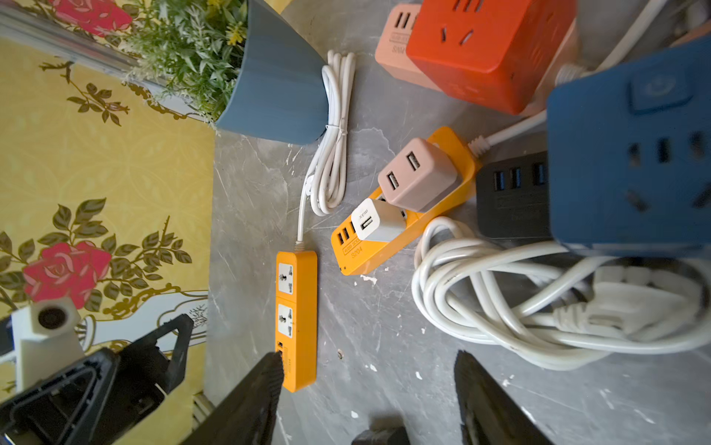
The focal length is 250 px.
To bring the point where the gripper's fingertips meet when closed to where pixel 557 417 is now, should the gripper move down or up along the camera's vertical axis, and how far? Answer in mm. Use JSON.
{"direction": "down", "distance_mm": 67}

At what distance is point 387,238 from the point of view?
21.1 cm

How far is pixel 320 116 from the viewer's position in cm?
31.2

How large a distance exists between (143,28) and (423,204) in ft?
0.983

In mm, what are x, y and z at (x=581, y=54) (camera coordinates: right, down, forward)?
(146, -104, 165)

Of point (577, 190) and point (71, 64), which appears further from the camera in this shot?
point (71, 64)

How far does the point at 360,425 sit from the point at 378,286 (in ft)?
0.456

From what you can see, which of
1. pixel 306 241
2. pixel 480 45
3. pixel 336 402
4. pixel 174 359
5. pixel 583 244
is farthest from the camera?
pixel 306 241

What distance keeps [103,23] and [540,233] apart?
2.680 feet

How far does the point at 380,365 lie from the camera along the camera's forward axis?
253mm

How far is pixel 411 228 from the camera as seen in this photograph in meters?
0.214

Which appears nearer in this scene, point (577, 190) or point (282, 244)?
point (577, 190)

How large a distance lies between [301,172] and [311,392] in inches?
10.96

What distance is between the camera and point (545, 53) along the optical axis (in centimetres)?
13.8

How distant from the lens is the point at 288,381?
0.995 ft

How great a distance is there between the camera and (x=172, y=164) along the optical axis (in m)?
0.594

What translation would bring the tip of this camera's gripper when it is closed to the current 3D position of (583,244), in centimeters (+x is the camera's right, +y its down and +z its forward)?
(8.6, -4.3, 0.2)

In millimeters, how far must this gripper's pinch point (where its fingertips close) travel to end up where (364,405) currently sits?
210

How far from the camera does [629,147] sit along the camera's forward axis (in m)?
0.090

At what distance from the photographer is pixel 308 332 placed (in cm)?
31.0

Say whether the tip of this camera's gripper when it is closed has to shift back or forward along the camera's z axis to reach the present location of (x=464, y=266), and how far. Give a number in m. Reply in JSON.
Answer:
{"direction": "forward", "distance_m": 0.067}

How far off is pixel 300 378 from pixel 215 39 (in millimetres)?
346

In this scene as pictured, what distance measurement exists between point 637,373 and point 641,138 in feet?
0.436

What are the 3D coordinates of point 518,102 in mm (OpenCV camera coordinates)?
(94, -67, 149)

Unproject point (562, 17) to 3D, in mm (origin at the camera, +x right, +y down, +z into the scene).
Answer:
(103, -99, 128)

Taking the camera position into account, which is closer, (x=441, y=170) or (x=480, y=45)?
(x=480, y=45)

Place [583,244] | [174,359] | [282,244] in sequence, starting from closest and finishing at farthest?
[583,244] → [174,359] → [282,244]
